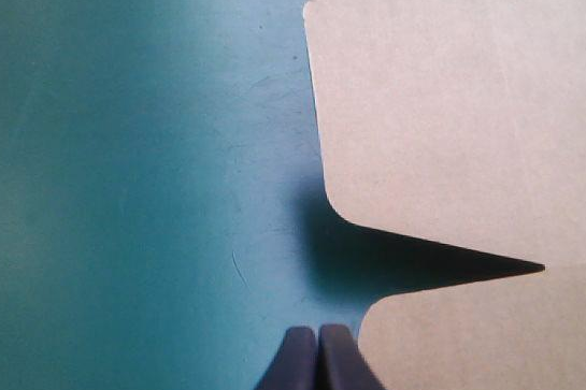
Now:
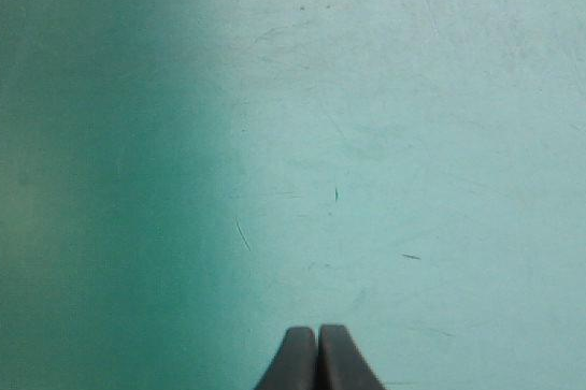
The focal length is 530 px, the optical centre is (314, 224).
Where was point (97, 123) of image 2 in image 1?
[101, 164]
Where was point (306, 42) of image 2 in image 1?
[298, 89]
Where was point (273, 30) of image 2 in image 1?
[267, 78]
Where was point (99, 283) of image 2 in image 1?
[101, 316]
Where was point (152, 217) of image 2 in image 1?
[152, 253]
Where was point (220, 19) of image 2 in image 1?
[218, 68]
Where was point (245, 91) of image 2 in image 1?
[241, 135]
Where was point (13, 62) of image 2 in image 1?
[22, 107]
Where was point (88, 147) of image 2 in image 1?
[93, 187]
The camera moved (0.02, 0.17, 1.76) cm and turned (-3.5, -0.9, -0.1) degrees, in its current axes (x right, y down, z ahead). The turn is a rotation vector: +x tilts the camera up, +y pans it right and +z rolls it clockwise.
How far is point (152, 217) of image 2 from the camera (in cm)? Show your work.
Match in image 1: (152, 253)
Lens distortion: small
Corrected for the turn = (152, 253) rotated by (3.5, 0.9, 0.1) degrees = (161, 220)
Parallax in x = 161 − 152 = 9 px, too small to triangulate
Depth by eye ≈ 27.3 cm
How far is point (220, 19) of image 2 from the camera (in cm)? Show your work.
Match in image 1: (218, 68)
Lens distortion: small
Corrected for the turn = (218, 68) rotated by (3.5, 0.9, 0.1) degrees = (225, 32)
Parallax in y = 32 − 19 = 13 px
Pixels from centre = 32 − 224 = -192 px
Depth = (focal length × move down − pixels from centre × move ahead) ÷ parallax = (530 × 0.17 − (-192) × 1.76) ÷ 13 = (90.1 − (-337.92)) ÷ 13 = 428.02 ÷ 13 = 32.9 cm
